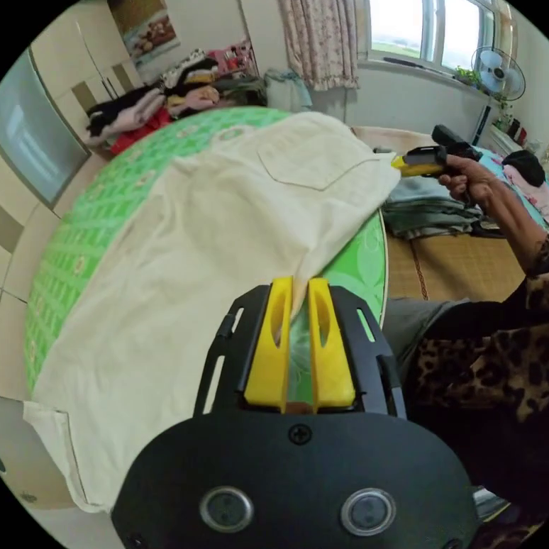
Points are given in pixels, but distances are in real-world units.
| spatial distance the point at (x=130, y=202) to the point at (x=186, y=130) | 38 centimeters |
| viewer distance to the point at (x=238, y=118) | 54 centimeters |
| distance from camera to the point at (x=446, y=267) | 57 centimeters |
| the point at (x=167, y=376)–the point at (x=142, y=327) distance | 8 centimeters |
| depth gap the point at (x=186, y=130) vs the point at (x=142, y=327) | 35 centimeters |
| deeper of the point at (x=167, y=141) and the point at (x=130, y=202) | the point at (x=167, y=141) |
| est. distance the point at (x=167, y=141) to the point at (x=446, y=267) | 114 centimeters |
| the point at (x=167, y=376) depth value | 22 centimeters |
